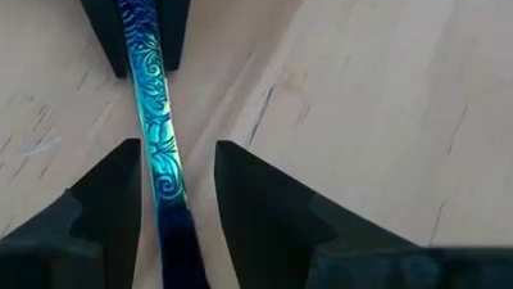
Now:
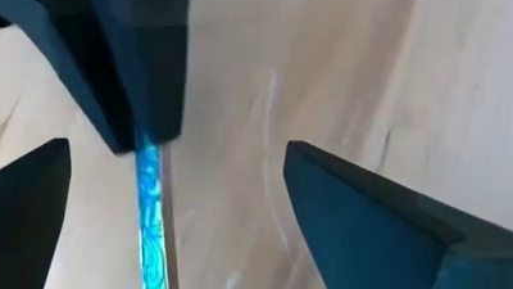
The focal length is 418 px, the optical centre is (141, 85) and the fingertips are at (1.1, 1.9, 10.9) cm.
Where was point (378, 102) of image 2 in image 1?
[269, 59]
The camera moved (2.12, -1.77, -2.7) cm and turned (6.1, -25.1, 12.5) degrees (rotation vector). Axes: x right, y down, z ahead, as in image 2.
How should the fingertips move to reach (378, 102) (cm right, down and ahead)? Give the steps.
In image 1: (269, 59)
Lens distortion: small
Without the rotation = (269, 59) rotated by (-6.1, 25.1, -12.5) degrees = (509, 44)
Parallax in x = 509 - 378 = 131 px
Pixels from centre = 509 - 141 = 368 px
Depth = (focal length · move right - pixels from centre · move ahead) / parallax = (418 · 2.12 - 368 · (-2.7)) / 131 = (886.16 - (-993.6)) / 131 = 1879.76 / 131 = 14.3 cm
Right of the camera = (x - centre x) · depth / focal length = (378 - 141) · 14.3 / 418 = 8.1 cm
Down from the camera = (y - centre y) · depth / focal length = (102 - 85) · 14.3 / 418 = 0.6 cm
From the fingertips = (right, down, depth) - fingertips = (8.1, 0.6, 14.3) - (1.1, 1.9, 10.9) = (7.0, -1.3, 3.4) cm
Between the fingers? no
